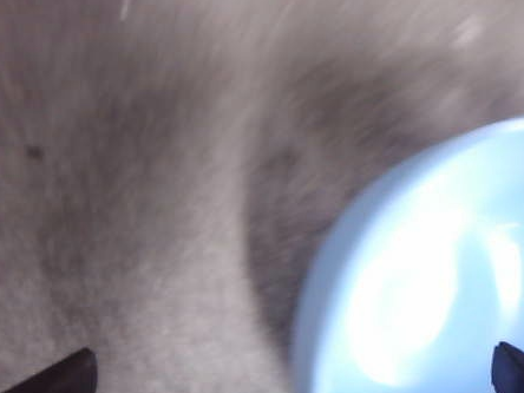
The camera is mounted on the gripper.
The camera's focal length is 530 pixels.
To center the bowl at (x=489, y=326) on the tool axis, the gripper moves 7 cm right and 3 cm down.
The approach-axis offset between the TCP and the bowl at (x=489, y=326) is 7 cm.
